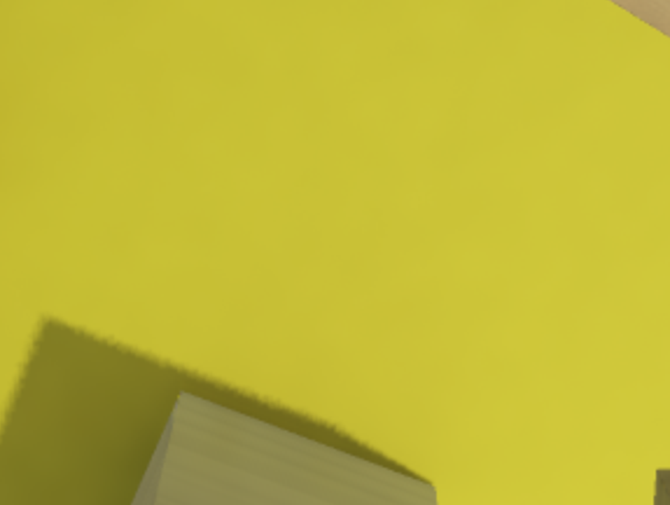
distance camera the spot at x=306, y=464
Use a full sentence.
The depth at the spot at x=306, y=464 is 26.6 cm.

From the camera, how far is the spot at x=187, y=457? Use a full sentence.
The distance between the lens and the spot at x=187, y=457 is 25.1 cm.

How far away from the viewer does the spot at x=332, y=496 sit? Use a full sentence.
The z-distance from the camera to the spot at x=332, y=496 is 25.9 cm.

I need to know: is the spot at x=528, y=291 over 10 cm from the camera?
Yep.

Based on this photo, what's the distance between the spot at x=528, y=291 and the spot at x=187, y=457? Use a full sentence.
The segment joining the spot at x=528, y=291 and the spot at x=187, y=457 has a length of 7.1 cm.

